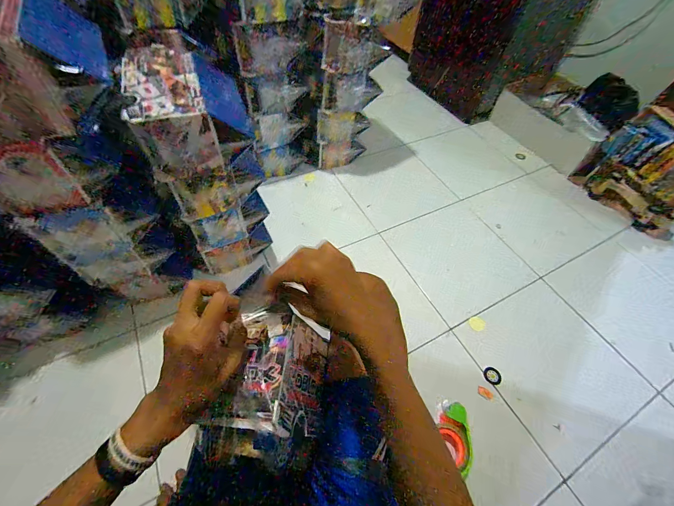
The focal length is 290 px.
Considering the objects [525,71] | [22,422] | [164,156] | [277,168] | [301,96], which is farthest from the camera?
[525,71]

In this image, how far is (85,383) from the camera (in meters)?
0.727

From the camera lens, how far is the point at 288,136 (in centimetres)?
103.4

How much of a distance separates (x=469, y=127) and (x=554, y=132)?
403 mm

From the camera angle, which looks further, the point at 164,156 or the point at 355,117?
the point at 355,117

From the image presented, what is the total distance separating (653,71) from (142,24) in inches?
68.50

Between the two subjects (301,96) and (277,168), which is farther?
(277,168)

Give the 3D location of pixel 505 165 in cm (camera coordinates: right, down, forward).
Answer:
(76.9, -40.2, 133.5)

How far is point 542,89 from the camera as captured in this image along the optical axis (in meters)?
1.442

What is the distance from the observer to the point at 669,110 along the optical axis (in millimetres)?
1035

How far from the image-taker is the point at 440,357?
875mm

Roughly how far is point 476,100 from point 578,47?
494mm

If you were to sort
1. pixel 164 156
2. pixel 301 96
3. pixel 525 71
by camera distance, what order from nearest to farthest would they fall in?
pixel 164 156 < pixel 301 96 < pixel 525 71

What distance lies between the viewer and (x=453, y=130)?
1.388 meters

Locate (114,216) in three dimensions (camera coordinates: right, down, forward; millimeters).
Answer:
(-459, -75, 604)

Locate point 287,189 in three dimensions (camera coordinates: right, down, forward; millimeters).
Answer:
(-183, -237, 1088)

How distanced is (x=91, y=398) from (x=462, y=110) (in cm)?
172.4

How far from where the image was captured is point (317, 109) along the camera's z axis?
3.288 feet

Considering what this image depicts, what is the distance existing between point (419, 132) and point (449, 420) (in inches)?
47.00

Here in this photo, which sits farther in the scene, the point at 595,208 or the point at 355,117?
the point at 595,208

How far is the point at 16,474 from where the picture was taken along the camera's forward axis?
63.3 cm

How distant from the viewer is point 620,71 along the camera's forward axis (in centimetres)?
121.4

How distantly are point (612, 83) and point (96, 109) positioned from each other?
5.925ft
